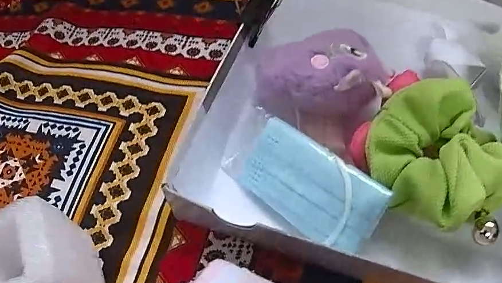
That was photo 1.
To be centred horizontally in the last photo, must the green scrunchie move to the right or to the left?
left
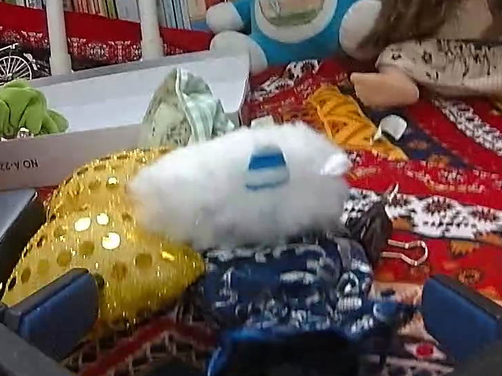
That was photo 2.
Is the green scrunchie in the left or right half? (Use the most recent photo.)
left
